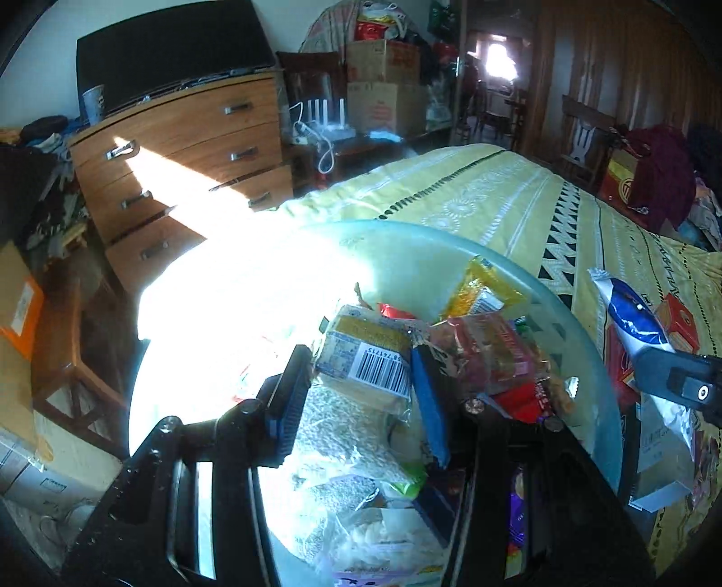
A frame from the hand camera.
1. how far apart point (417, 132) and the barcoded cracker packet at (366, 366)
Report lengths in millimeters. Answer in JSON.
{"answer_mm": 1764}
2. Between point (129, 281) and the pale blue bowl at (582, 343), what's the distance in millimeters? Answer in JSON.
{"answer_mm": 1105}
